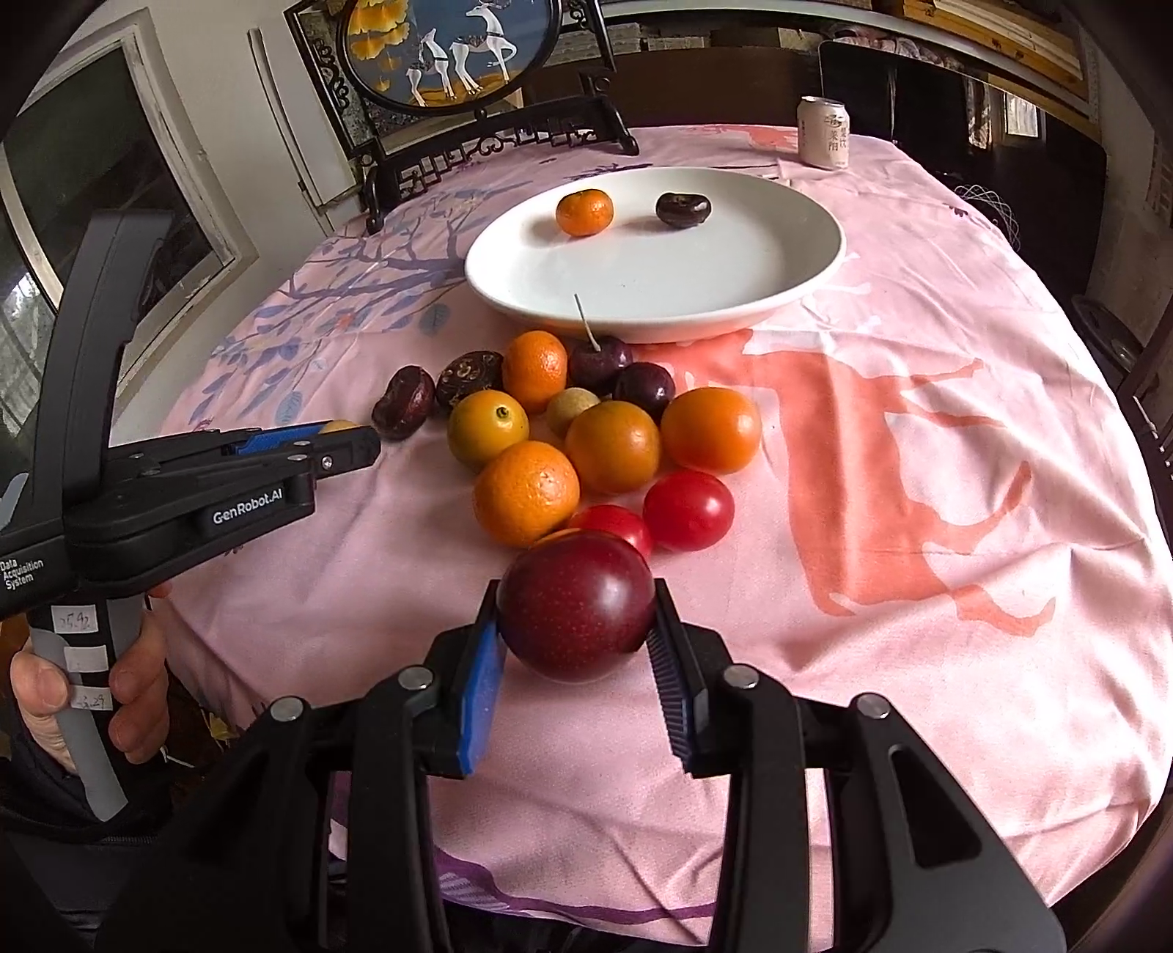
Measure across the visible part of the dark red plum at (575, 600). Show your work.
Actual size ≈ 3.6 cm
Edge pixels: (544, 538), (610, 671)
Apparent size = √((610 - 544)² + (671 - 538)²) = 148 px
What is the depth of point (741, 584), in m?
0.15
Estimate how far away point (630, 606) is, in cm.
9.9
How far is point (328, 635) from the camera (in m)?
0.15
